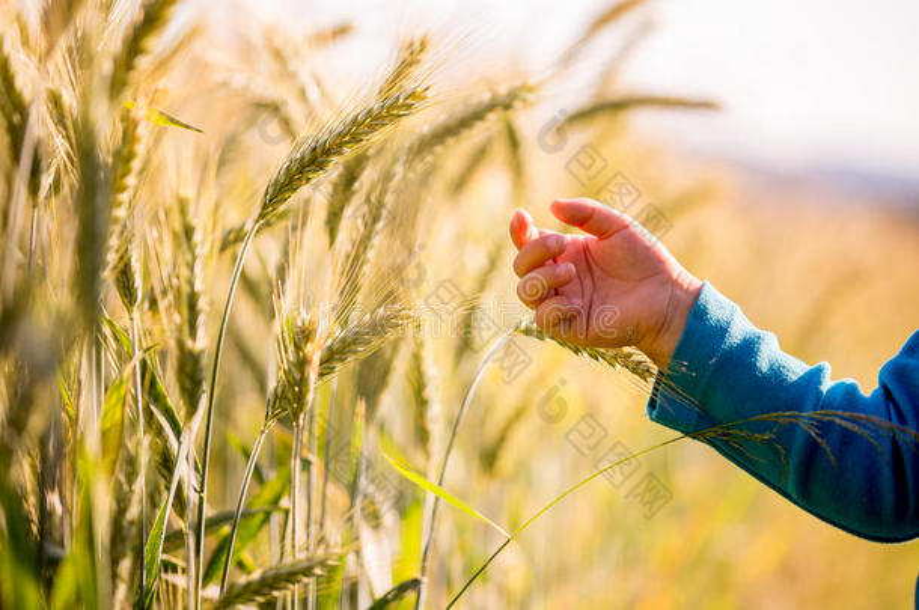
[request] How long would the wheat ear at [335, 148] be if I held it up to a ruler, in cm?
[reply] Roughly 10 cm at its longest.
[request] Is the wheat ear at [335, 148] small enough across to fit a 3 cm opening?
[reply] yes
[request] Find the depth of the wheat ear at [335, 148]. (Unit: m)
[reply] It's about 0.35 m away.
